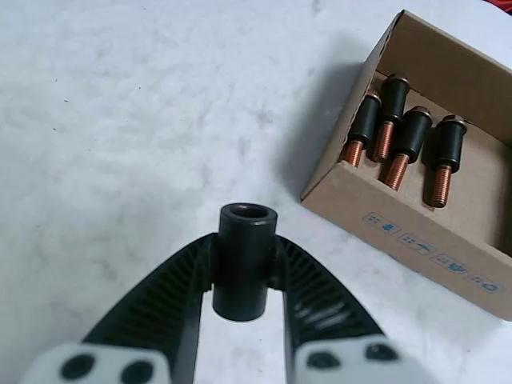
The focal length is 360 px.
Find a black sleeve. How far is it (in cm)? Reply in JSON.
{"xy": [242, 283], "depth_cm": 12.3}
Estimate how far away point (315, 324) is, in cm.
8.9
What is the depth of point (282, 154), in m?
0.24
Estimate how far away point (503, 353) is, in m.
0.21
